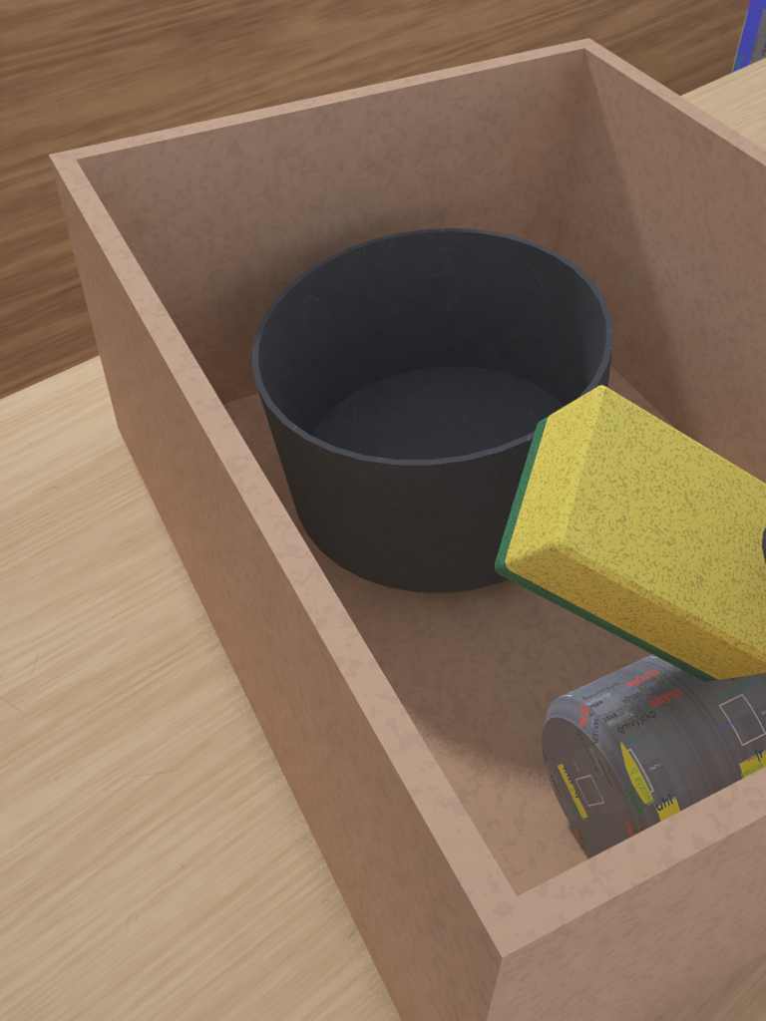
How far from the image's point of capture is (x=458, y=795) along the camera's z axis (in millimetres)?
424

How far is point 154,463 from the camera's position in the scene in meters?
0.485

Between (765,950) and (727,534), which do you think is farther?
(765,950)

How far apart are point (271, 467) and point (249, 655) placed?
0.567 ft

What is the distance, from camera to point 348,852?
1.150 ft

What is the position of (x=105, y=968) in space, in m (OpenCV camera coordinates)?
(-0.105, 0.173, 0.379)

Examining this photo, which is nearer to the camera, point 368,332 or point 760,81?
point 368,332

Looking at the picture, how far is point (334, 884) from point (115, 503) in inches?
9.66

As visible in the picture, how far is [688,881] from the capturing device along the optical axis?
25.0 centimetres

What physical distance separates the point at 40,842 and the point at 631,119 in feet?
1.489

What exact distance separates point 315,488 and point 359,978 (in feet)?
0.680

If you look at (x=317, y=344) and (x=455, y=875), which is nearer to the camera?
(x=455, y=875)

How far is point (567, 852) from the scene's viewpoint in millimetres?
407

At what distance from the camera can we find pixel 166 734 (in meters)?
0.447

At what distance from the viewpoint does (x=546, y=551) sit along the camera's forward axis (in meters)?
0.320

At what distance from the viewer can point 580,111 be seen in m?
0.566

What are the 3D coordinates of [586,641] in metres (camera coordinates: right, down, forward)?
(0.098, 0.063, 0.479)
